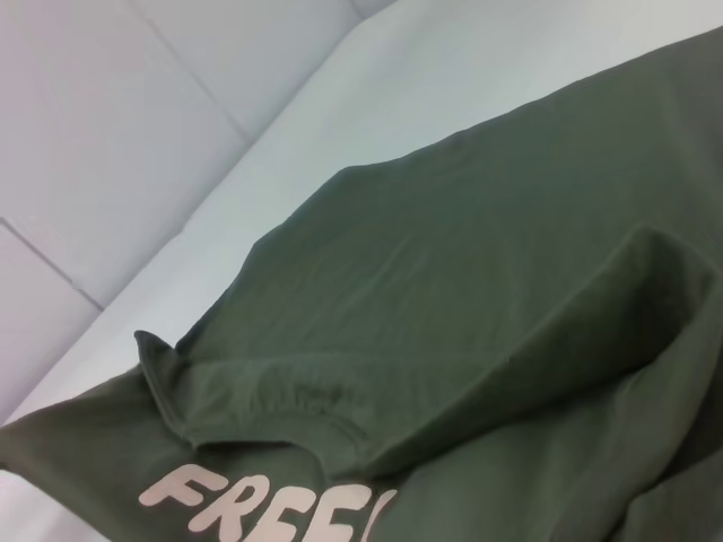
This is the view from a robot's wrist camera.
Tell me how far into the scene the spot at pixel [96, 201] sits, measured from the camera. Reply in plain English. The spot at pixel [96, 201] lies at roughly 1001 millimetres from the camera.
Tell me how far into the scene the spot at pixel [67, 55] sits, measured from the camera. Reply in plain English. The spot at pixel [67, 55] lies at roughly 983 millimetres from the camera.
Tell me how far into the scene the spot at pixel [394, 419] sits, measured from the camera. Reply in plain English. The spot at pixel [394, 419] lies at roughly 381 millimetres from the camera.
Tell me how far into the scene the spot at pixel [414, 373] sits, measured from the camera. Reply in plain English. The spot at pixel [414, 373] lies at roughly 398 millimetres from the camera.
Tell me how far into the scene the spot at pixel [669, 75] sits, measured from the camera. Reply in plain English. The spot at pixel [669, 75] lies at roughly 461 millimetres from the camera.
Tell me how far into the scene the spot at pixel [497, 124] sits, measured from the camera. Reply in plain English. The spot at pixel [497, 124] lies at roughly 582 millimetres from the camera.
